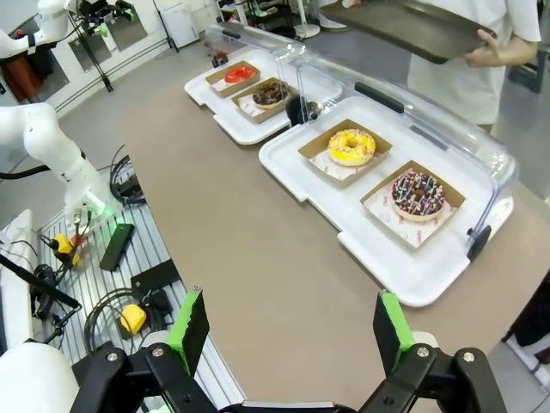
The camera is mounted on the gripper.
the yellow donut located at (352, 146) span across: 9 cm
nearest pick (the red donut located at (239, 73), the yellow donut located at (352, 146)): The yellow donut
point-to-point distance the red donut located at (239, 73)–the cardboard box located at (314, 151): 43 cm
